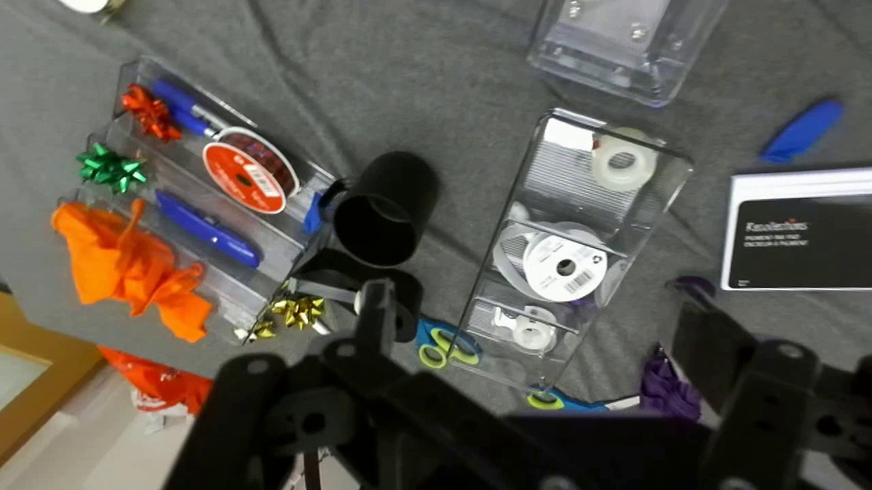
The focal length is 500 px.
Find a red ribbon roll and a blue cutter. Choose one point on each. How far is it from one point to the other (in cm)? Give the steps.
Red ribbon roll: pixel (245, 178), depth ≈ 52.4 cm
Blue cutter: pixel (208, 228), depth ≈ 58.4 cm
Gap across the image ≈ 8.3 cm
Depth gap = 58.4 − 52.4 = 6.0 cm
Total distance = √(gap across the image² + depth gap²) = √(8.3² + 6.0²) = 10.2 cm
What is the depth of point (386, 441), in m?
0.10
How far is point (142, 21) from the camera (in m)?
0.50
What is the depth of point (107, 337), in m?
0.88
